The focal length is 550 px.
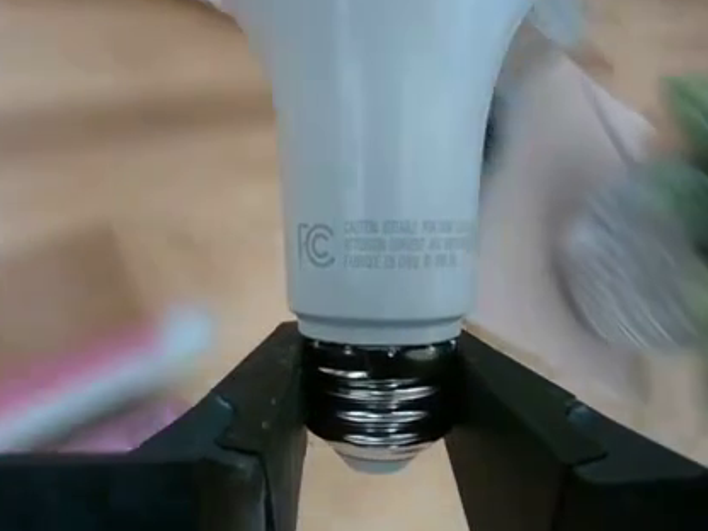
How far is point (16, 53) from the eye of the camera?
157mm

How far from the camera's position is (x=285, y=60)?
7.8 cm

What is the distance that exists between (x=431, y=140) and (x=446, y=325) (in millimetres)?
28

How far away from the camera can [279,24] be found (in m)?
0.076

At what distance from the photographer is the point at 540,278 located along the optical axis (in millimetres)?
283

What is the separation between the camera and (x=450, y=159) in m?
0.080

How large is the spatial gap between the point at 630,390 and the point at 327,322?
0.279 metres

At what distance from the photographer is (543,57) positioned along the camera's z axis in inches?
12.56

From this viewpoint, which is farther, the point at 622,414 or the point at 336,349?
the point at 622,414

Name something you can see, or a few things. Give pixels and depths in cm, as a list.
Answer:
- lightbulb (373, 131): 7.6 cm

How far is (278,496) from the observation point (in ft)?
0.219

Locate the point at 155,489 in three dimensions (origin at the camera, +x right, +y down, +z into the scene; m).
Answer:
(-0.012, 0.014, 0.033)

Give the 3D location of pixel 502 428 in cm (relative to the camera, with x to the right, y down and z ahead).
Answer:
(1.9, 2.1, 7.3)

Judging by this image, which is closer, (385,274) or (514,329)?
(385,274)

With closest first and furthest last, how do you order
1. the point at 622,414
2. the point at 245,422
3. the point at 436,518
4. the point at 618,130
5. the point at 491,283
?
the point at 245,422 < the point at 436,518 < the point at 491,283 < the point at 622,414 < the point at 618,130

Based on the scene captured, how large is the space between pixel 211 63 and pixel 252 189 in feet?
0.161

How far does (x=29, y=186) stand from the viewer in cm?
15.2

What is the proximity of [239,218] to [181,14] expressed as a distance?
0.078m
